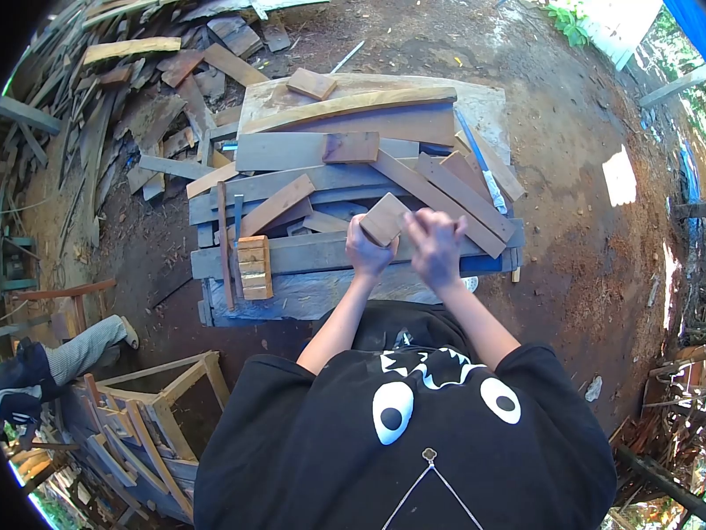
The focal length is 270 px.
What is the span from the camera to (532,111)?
52.21 inches

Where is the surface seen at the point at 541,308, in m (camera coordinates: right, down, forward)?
(1.130, 0.260, 1.334)

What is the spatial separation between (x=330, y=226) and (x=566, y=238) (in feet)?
5.126

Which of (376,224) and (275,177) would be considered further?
(275,177)

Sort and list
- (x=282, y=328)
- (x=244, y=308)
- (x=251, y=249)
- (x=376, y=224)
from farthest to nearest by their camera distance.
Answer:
(x=282, y=328) > (x=244, y=308) > (x=251, y=249) > (x=376, y=224)

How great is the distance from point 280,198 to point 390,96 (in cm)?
41.4

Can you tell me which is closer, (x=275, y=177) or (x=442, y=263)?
(x=442, y=263)

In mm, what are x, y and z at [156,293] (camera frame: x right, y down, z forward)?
(-1272, 168, 1397)

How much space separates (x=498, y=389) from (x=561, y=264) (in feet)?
5.281

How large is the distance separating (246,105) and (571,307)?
2.059m

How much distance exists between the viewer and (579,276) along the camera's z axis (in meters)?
1.343

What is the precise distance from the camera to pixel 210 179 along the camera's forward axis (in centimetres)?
67.2

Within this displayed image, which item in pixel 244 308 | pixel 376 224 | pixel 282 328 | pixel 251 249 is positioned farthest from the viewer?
pixel 282 328

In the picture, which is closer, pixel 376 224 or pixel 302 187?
pixel 376 224

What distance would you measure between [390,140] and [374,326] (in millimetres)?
497

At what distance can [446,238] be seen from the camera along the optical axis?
1.318 ft

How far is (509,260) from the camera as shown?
714mm

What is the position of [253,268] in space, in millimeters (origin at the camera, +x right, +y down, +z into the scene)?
(-238, 6, 618)

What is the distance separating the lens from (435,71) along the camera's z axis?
1304mm

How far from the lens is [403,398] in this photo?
0.218 metres

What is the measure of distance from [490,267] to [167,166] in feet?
3.442

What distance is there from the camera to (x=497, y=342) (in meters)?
0.363

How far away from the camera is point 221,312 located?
689mm
